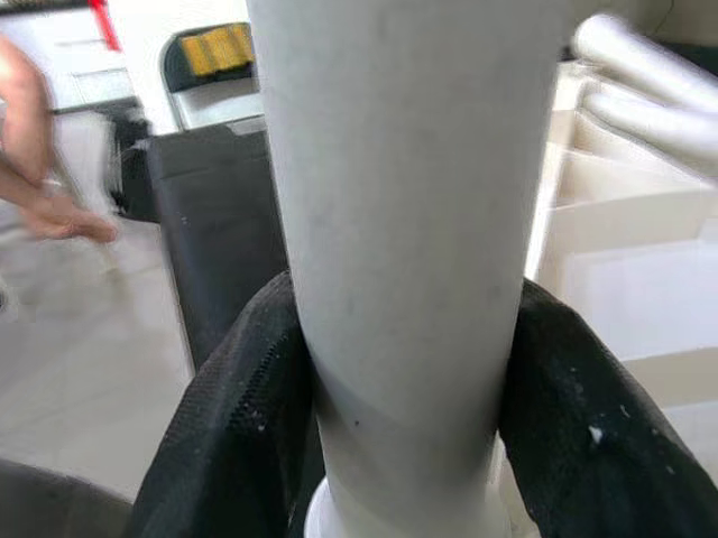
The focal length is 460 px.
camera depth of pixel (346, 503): 3.4 in.
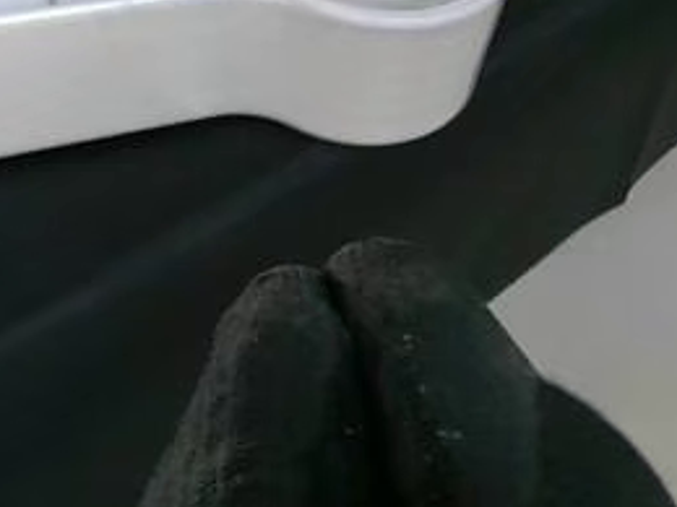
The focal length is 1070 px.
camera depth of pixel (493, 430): 2.6 in.
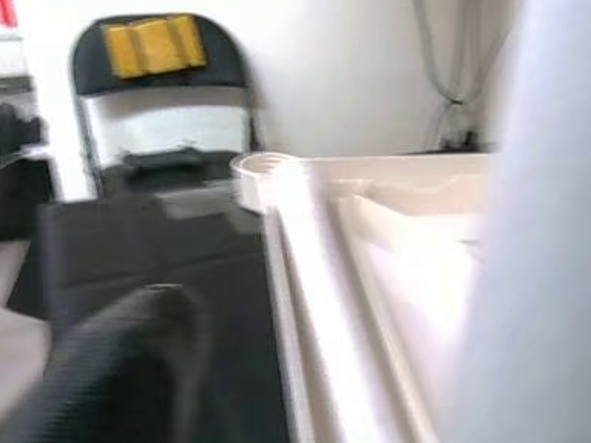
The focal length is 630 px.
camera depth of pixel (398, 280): 14.1 in.
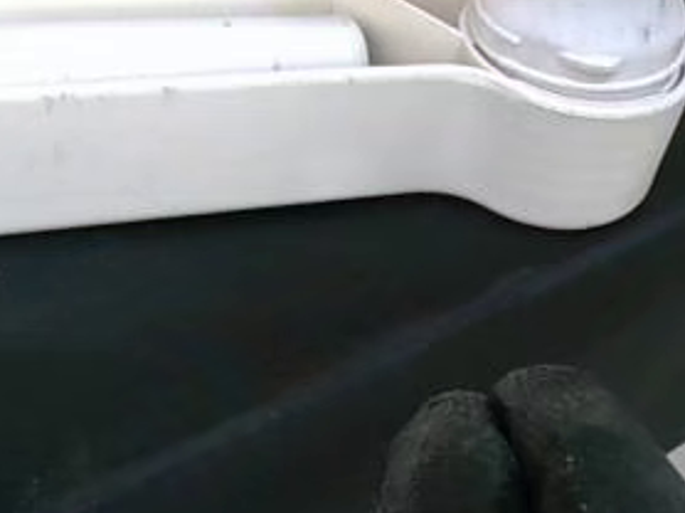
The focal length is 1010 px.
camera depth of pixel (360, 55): 10.6 in.
